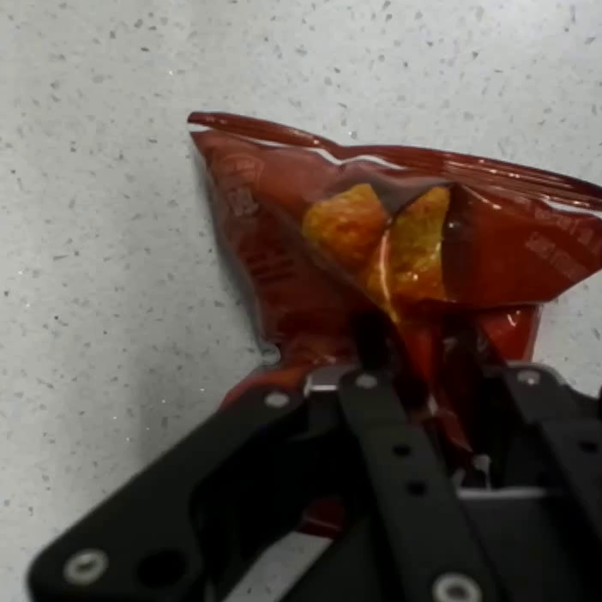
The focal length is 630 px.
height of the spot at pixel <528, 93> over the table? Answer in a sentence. Its height is 0.0 inches.
